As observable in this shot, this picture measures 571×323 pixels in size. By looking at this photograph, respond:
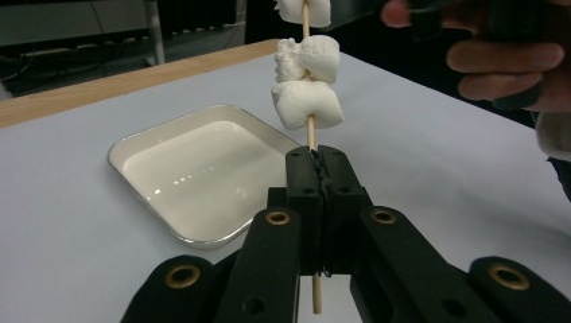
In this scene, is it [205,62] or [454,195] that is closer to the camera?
[454,195]

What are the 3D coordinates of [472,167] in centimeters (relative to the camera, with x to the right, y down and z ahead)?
(21.9, 0.7, 34.2)

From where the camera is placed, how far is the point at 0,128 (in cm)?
29.0

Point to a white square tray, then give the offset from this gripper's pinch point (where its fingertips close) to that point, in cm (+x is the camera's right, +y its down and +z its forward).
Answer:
[195,176], offset (-9.3, 0.7, 15.7)

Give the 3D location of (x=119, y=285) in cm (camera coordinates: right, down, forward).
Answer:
(-10.9, 8.1, 18.9)

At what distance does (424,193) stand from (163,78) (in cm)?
40.0

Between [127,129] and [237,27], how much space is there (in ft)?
8.063

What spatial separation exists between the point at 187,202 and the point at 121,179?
56mm

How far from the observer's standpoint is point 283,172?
0.951 ft

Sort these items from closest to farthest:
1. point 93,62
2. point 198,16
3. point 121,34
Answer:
point 93,62
point 121,34
point 198,16

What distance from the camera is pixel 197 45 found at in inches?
82.47

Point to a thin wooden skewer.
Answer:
(310,135)

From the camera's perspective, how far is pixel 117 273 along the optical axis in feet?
0.640

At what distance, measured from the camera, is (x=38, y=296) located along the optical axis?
17.9cm

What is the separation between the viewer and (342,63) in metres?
0.535

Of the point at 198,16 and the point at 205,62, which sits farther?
the point at 198,16

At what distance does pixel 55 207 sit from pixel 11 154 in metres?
0.090

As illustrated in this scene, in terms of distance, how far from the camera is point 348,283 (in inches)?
8.34

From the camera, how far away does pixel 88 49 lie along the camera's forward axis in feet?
5.987
